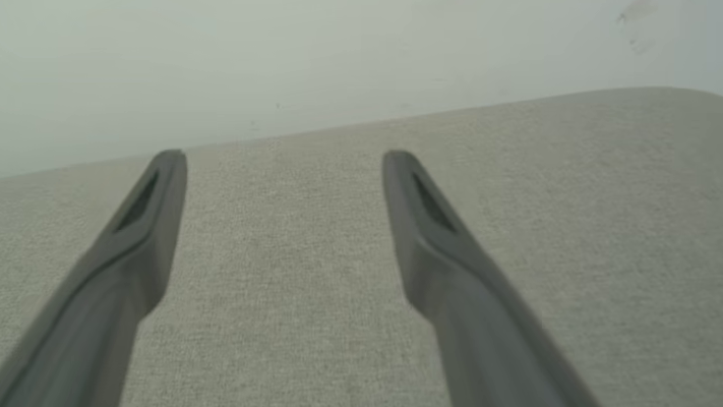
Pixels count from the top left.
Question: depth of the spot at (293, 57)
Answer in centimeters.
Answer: 60.3 cm

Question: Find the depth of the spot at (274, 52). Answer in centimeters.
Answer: 59.8 cm

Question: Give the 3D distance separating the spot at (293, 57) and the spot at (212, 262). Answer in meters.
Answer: 0.357 m

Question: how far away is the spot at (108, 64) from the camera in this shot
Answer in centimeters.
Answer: 58.7 cm

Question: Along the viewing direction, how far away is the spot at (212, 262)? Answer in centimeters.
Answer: 32.4 cm

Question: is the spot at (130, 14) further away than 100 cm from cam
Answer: Nope

